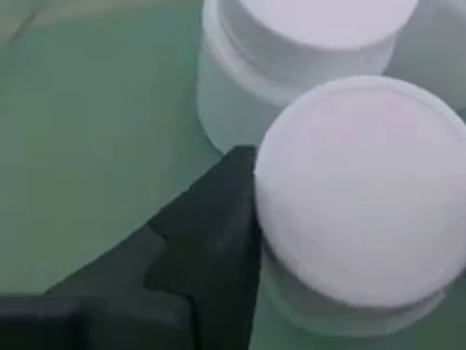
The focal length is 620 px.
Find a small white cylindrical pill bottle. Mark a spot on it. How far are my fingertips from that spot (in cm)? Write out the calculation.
Where the fingertips would meet: at (353, 197), depth ≈ 10.9 cm
Small white cylindrical pill bottle: at (370, 201), depth ≈ 9.2 cm
Ahead = object depth − fingertip depth = 9.2 − 10.9 = -1.7 cm
Right of the fingertips ≈ 0.1 cm
Down from the fingertips ≈ -0.2 cm
Distance = √(ahead² + right² + down²) = √((-1.7)² + 0.1² + (-0.2)²) = 1.7 cm
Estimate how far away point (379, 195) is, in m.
0.093
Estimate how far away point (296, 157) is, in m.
0.094
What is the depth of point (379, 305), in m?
0.087
